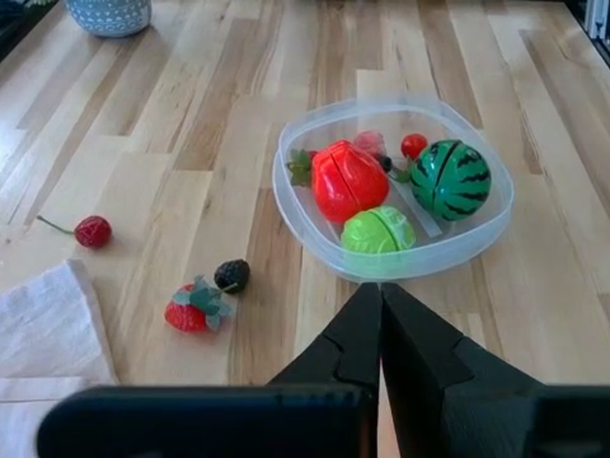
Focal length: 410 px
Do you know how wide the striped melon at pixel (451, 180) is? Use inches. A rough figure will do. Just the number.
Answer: 2
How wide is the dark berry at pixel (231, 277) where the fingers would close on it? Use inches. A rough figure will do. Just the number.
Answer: 1
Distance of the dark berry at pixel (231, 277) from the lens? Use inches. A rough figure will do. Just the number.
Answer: 11
